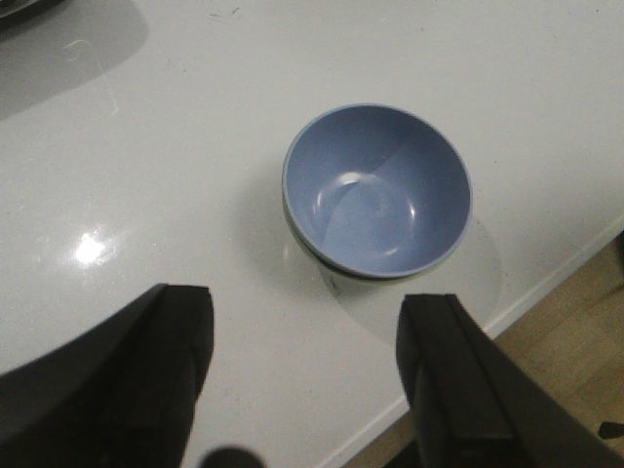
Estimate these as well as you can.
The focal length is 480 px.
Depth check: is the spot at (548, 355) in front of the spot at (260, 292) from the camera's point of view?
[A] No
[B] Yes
[A]
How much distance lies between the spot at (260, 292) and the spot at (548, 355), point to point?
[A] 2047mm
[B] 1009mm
[B]
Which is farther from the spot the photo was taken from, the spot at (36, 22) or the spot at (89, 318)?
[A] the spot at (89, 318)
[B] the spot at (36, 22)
[B]
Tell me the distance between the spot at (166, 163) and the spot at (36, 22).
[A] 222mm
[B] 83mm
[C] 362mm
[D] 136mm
[A]
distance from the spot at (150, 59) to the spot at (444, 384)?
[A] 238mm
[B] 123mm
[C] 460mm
[C]
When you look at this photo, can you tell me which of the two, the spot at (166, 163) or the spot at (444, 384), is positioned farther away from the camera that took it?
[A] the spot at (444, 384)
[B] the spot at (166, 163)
[B]
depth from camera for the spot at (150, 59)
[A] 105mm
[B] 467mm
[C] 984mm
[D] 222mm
[B]
